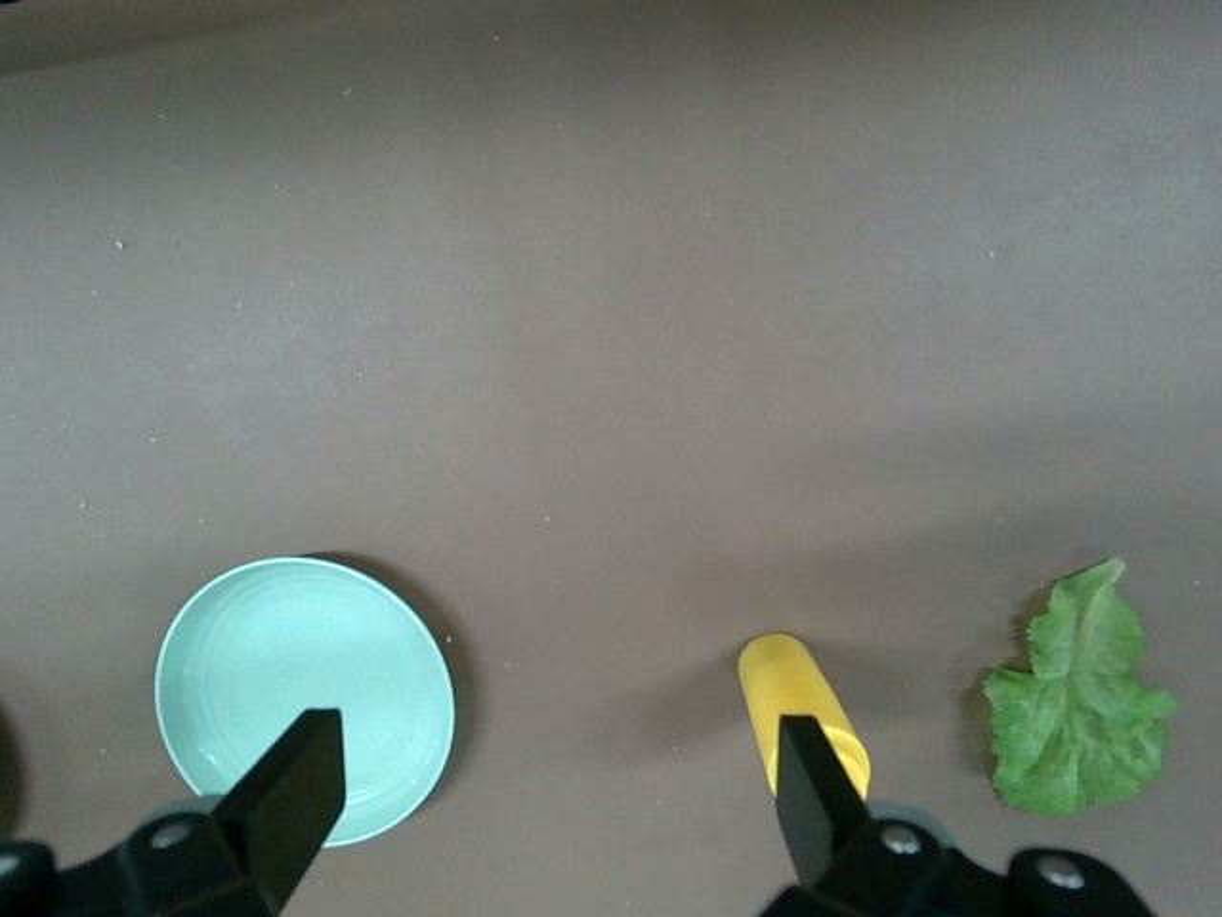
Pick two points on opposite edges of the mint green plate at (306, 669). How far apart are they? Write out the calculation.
Real size: about 19.9 cm
Edges: (165, 635), (448, 753)
Size in the image = sqrt((448 - 165)^2 + (753 - 635)^2) = 307 px
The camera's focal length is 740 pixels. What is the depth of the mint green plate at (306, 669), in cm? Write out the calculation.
Distance from the camera = focal length * real size / size in the image = 740 * 19.9 / 307 = 48.0 cm
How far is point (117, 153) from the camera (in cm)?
46.4
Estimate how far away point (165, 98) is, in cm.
45.9
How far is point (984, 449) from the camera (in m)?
0.458
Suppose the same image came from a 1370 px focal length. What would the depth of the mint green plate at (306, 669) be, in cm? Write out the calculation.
Distance from the camera = focal length * real size / size in the image = 1370 * 19.9 / 307 = 88.8 cm
